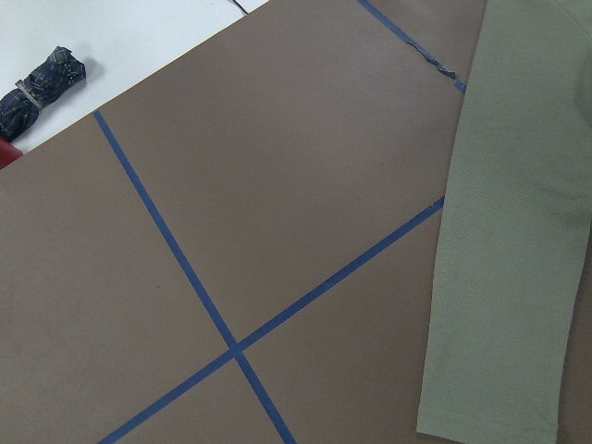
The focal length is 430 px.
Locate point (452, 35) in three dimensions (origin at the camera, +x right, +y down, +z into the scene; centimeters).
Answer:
(20.5, -24.9, 56.5)

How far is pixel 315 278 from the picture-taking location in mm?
471

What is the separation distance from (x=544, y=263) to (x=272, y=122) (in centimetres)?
35.2

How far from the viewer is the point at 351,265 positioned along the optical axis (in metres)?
0.471

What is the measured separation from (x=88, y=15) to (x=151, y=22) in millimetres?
142

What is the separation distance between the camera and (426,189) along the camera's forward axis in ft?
1.611

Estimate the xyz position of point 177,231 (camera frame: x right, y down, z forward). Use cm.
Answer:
(-14.3, 0.9, 51.7)

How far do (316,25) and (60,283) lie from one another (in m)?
0.477

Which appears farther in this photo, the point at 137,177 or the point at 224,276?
the point at 137,177

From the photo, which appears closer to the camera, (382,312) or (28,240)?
(382,312)

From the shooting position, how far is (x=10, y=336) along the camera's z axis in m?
0.498

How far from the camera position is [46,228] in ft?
1.786

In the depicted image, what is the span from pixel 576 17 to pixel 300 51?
35.8cm

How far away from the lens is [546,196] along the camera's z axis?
46.7 centimetres

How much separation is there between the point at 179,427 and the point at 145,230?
22.7 centimetres

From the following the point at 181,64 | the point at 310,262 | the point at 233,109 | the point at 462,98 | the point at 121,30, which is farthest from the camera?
the point at 121,30

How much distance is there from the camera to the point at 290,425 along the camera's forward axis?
42.1cm

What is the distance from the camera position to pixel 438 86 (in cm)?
53.9

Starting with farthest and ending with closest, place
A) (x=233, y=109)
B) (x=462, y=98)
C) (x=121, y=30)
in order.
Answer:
(x=121, y=30) → (x=233, y=109) → (x=462, y=98)

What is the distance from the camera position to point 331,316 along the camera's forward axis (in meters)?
0.454

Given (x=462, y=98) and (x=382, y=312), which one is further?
(x=462, y=98)

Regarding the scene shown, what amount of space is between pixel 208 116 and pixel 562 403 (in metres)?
0.509

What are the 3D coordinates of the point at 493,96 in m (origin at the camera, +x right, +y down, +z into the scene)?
(0.239, -0.155, 0.522)
